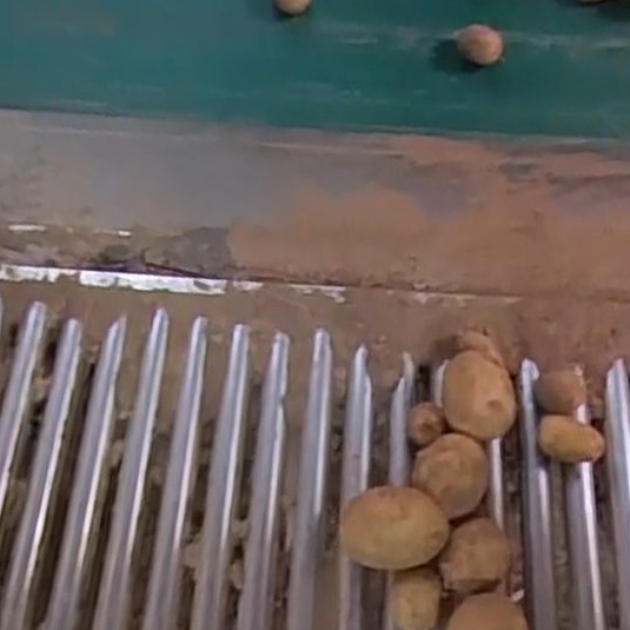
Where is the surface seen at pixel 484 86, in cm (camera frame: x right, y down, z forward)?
(15.6, -21.0, 77.8)

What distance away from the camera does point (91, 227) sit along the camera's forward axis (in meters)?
0.611

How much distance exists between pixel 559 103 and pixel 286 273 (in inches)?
13.62

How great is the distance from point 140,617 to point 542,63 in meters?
0.580

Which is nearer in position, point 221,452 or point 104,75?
point 221,452

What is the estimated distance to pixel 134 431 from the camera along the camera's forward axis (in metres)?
0.526

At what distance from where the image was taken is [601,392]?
52.3 centimetres

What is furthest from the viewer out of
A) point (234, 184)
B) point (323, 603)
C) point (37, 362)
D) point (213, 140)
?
point (213, 140)

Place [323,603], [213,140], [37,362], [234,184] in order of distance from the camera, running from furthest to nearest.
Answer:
[213,140], [234,184], [37,362], [323,603]

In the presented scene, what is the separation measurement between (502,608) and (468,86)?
0.499 meters

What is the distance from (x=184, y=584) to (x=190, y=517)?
37mm

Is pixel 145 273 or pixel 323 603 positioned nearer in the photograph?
pixel 323 603

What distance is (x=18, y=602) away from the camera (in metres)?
0.480

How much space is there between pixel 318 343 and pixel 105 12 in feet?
1.551

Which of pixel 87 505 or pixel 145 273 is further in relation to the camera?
pixel 145 273

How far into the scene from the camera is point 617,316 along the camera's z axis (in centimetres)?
53.8

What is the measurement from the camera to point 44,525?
19.63 inches

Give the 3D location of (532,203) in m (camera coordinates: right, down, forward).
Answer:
(0.163, -0.084, 0.634)

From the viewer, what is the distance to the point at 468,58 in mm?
775

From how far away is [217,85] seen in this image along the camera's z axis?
776 millimetres

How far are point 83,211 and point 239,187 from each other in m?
0.114

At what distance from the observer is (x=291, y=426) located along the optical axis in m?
0.527

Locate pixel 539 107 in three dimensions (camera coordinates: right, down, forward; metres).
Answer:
(0.205, -0.189, 0.771)
